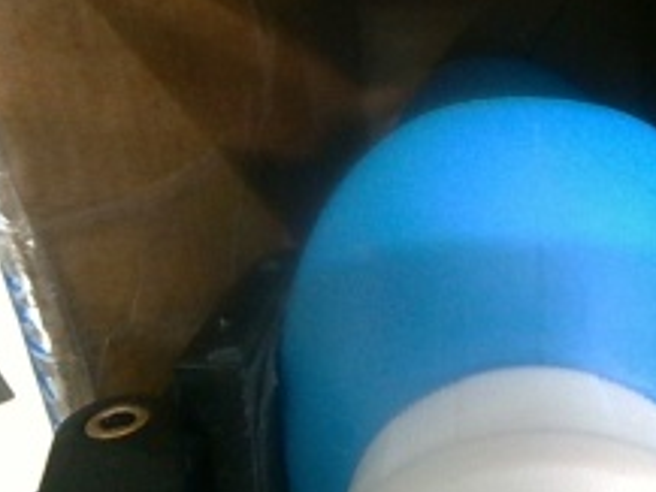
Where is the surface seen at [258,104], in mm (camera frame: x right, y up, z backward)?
(-13, 27, -128)

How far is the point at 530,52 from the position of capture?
202 millimetres

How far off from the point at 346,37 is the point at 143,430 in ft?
0.485

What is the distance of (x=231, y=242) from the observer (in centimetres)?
9.4

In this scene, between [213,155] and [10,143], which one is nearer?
[10,143]

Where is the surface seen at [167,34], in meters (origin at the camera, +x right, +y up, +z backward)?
(-0.022, 0.030, -0.098)

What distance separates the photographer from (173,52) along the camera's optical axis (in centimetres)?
9.9

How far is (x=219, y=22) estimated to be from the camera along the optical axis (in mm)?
113

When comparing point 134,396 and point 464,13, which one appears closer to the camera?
point 134,396

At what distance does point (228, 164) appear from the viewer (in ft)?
0.379

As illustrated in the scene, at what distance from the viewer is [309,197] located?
157 millimetres

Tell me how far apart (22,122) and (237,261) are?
0.111 feet

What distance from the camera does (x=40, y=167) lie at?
0.074m

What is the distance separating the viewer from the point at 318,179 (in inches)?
6.48

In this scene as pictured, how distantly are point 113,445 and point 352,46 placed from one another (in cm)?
15.7

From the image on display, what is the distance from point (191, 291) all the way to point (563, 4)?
16.4cm

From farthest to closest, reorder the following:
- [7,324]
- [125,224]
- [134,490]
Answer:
[7,324]
[125,224]
[134,490]
